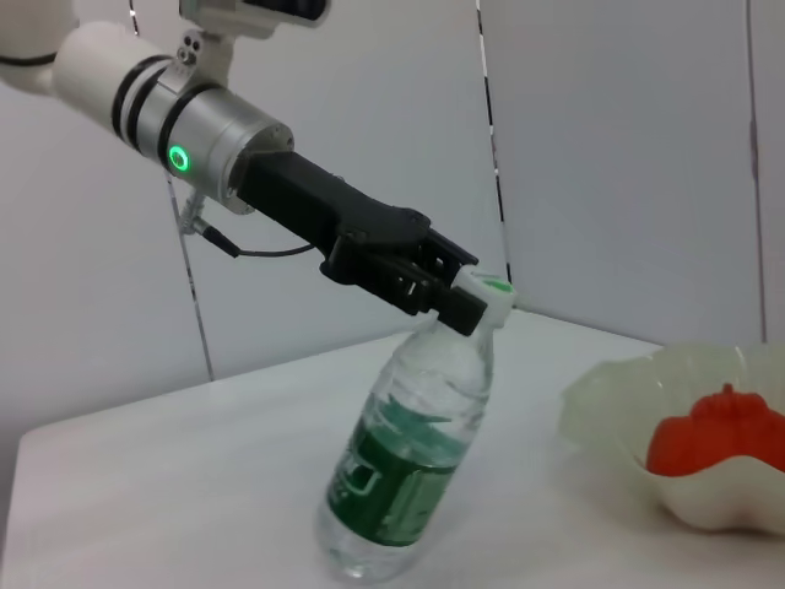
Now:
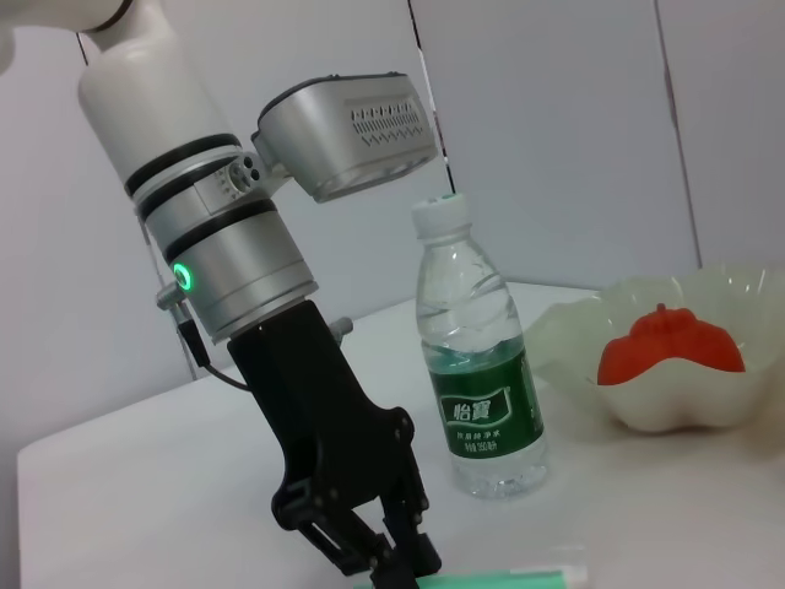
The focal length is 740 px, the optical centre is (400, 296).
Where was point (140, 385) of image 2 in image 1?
[152, 380]
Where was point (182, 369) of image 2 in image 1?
[199, 365]
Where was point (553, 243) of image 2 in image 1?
[601, 284]
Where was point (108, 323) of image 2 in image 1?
[127, 312]
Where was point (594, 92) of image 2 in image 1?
[668, 132]
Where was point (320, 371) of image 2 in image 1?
moved
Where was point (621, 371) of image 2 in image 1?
[678, 460]
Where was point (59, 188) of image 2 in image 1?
[93, 168]
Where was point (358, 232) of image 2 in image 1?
hidden
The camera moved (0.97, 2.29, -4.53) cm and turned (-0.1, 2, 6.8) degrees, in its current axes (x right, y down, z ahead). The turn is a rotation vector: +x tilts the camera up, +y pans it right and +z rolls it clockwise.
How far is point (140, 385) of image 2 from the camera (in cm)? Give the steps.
Match in image 1: (152, 380)
Lens distortion: small
Corrected for the turn = (152, 380) rotated by (0.1, -2, -6.8) degrees = (135, 410)
Parallax in y = 410 - 385 = 25 px
Pixels from centre = 410 - 296 = 114 px
Depth = (focal length · move down - pixels from centre · move ahead) / parallax = (740 · 2.29 - 114 · (-4.53)) / 25 = (1694.6 - (-516.42)) / 25 = 2211.02 / 25 = 88.4 cm
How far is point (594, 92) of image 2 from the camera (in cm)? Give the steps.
Match in image 1: (668, 132)
Lens distortion: small
Corrected for the turn = (668, 132) rotated by (0.1, -2, -6.8) degrees = (618, 104)
Parallax in x = 618 - 594 = 24 px
Pixels from centre = 618 - 400 = 218 px
Depth = (focal length · move right - pixels from centre · move ahead) / parallax = (740 · 0.97 - 218 · (-4.53)) / 24 = (717.8 - (-987.54)) / 24 = 1705.34 / 24 = 71.1 cm
